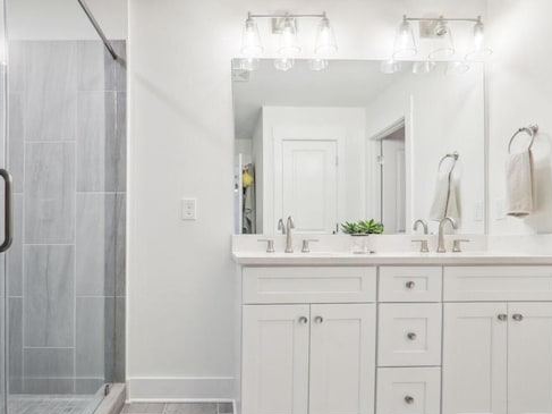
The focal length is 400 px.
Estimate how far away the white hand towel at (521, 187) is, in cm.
188.6
